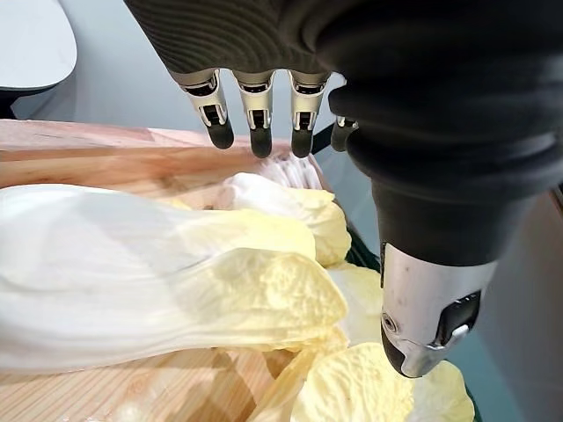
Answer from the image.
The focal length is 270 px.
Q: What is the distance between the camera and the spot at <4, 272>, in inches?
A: ~2.7 inches
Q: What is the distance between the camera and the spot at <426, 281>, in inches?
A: ~2.7 inches
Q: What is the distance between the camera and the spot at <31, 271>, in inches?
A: ~2.9 inches
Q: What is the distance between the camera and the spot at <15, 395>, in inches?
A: ~3.8 inches
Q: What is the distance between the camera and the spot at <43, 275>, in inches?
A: ~3.0 inches
